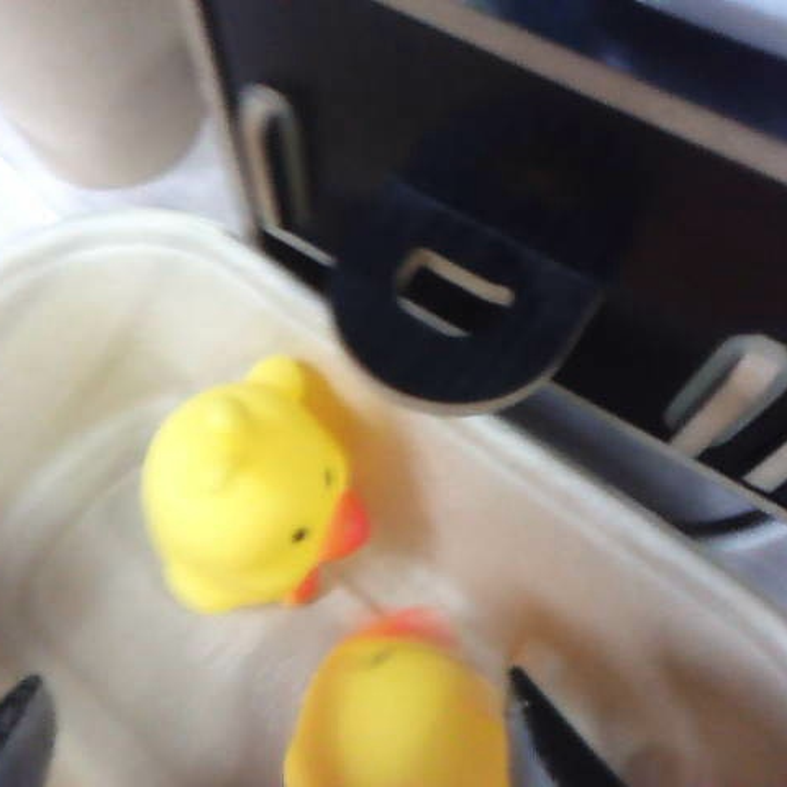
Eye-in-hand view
Find the gripper displacement, left-right and up-down in the camera view, that aligns it with the duck at 251,504. Use inches. Positive means right and up. -> -0.3, +0.0
how far away is the duck at 251,504 from the camera in this shot
Use inches. -> 4.9
